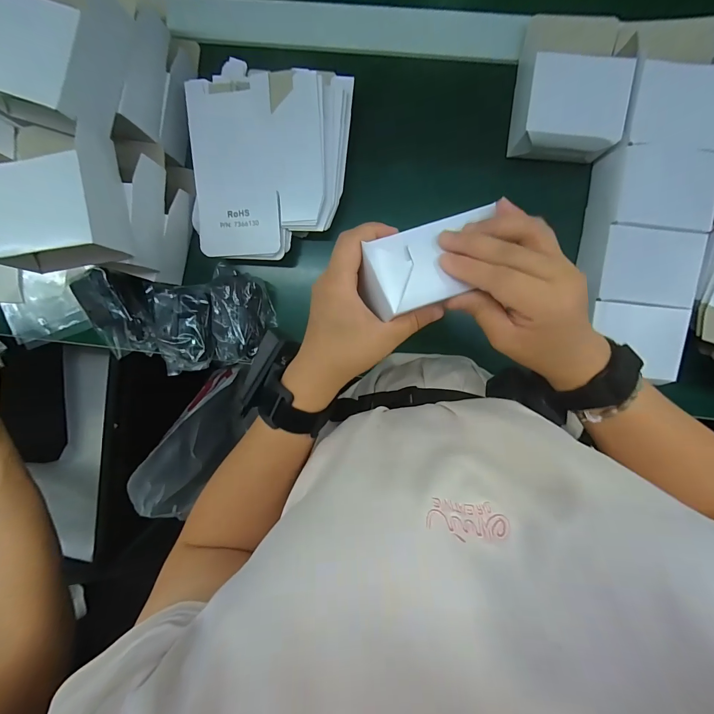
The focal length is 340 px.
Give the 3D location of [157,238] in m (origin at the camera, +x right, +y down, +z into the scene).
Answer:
(-0.233, -0.139, 0.401)

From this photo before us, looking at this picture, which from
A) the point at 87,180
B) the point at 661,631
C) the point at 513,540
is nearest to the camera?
the point at 661,631

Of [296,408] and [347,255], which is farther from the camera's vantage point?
[296,408]

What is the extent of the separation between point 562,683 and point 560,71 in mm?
598

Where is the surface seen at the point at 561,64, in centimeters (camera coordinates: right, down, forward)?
(25.6, -36.7, 43.1)

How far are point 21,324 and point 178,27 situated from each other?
442 mm

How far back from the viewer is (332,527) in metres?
0.16

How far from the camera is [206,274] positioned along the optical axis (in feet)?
1.57

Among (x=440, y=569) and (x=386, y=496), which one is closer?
(x=440, y=569)

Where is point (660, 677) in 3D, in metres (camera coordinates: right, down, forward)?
(0.099, 0.105, 0.112)

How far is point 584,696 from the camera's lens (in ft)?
0.37

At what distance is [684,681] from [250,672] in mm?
145

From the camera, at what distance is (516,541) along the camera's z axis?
0.15 m

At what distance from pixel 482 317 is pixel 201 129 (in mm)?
386

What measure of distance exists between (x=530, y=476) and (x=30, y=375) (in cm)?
108.3

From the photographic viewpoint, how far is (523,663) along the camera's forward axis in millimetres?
120

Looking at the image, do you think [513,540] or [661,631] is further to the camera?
[513,540]

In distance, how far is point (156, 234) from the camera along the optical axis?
39.6cm

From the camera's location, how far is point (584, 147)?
1.226 ft

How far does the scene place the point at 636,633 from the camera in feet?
0.40

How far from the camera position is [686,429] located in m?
0.25

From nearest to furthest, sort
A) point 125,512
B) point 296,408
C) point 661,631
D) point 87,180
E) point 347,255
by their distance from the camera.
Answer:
point 661,631 → point 347,255 → point 296,408 → point 87,180 → point 125,512

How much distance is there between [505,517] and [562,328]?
0.12m
